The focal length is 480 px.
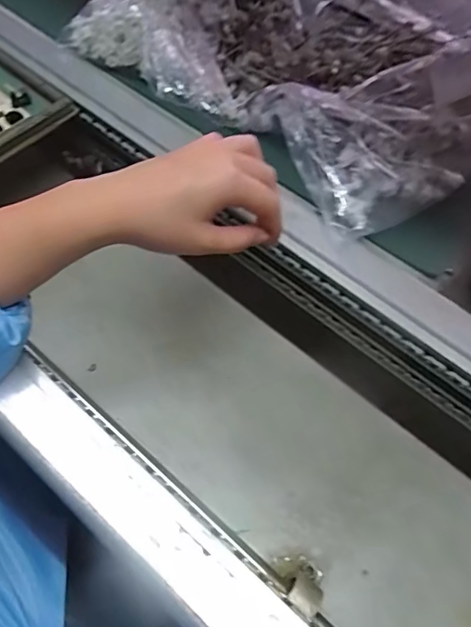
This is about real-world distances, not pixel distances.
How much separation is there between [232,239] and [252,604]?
235mm

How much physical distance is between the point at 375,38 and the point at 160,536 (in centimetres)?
53.6

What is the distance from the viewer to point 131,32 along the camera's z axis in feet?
1.56

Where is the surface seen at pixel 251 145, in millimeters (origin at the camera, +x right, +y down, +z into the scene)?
(7, -117, 359)

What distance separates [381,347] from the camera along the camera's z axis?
407mm

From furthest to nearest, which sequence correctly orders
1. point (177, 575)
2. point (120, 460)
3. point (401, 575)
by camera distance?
point (401, 575), point (120, 460), point (177, 575)

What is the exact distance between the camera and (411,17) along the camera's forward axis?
0.58 metres

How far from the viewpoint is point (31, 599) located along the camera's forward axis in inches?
16.13

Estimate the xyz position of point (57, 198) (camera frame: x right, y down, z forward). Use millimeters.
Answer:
(-118, -74, 306)

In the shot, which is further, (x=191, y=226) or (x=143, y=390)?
(x=143, y=390)

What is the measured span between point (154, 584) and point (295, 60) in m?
0.50

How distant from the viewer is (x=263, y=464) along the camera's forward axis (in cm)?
41.8

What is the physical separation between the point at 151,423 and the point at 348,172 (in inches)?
10.87

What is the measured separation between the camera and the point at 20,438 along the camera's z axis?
0.29 meters

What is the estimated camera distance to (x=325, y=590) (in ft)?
1.22

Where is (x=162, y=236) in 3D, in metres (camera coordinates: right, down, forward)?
(-0.051, -0.049, 0.321)

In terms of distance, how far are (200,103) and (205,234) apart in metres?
0.18

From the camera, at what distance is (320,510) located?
40.6cm

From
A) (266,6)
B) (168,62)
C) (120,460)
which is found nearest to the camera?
(120,460)

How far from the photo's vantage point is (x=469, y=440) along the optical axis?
0.45 meters

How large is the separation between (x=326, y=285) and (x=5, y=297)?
0.818ft

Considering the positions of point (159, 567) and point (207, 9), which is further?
point (207, 9)
